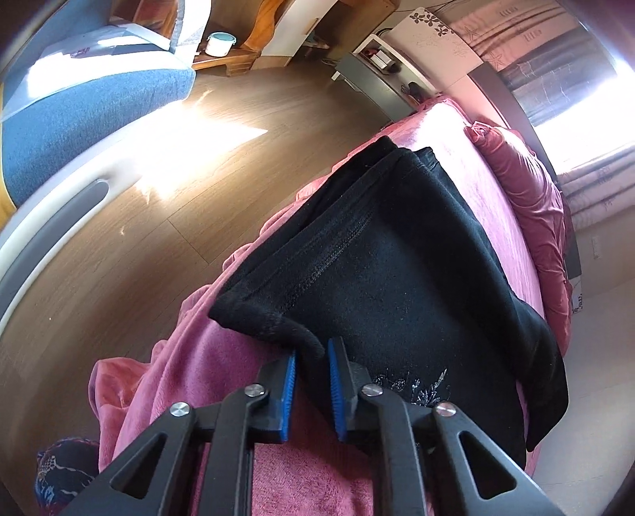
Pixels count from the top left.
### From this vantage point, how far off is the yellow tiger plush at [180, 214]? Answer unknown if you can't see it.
unknown

### What distance is the wooden floor at [139, 218] from the camera at? Answer unknown if you can't see it.
19.1 inches

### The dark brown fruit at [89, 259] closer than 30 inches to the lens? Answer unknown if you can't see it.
unknown

### Let me know the depth of the surface at [502, 173].
27.5 inches

